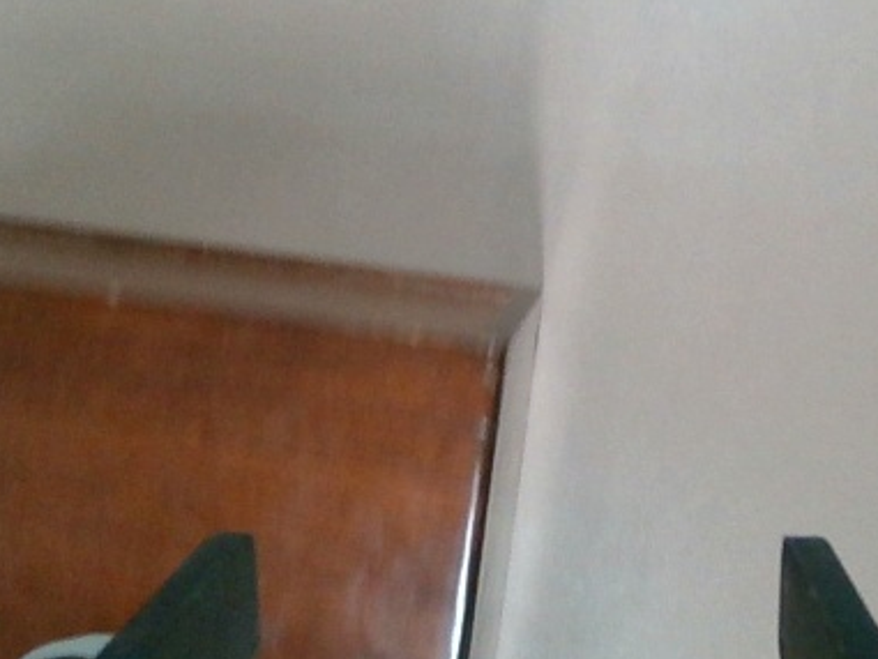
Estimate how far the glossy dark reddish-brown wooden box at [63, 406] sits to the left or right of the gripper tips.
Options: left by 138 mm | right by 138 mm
left by 138 mm
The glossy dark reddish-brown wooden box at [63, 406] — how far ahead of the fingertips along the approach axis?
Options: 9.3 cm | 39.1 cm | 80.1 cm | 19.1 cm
9.3 cm
